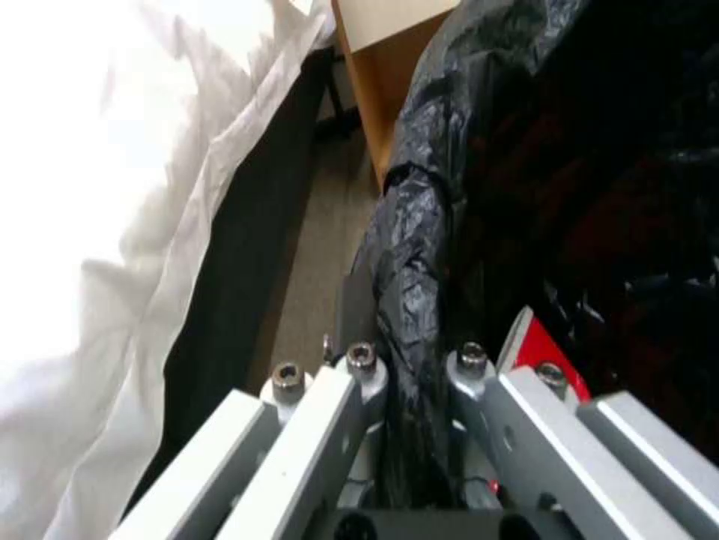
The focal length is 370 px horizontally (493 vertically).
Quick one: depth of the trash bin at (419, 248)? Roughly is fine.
10 centimeters.

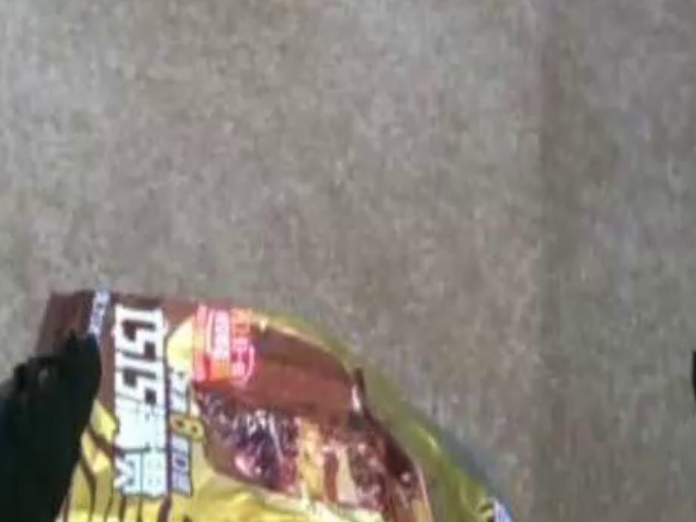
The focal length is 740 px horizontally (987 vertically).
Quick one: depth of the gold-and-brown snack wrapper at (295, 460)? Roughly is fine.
24 centimeters.

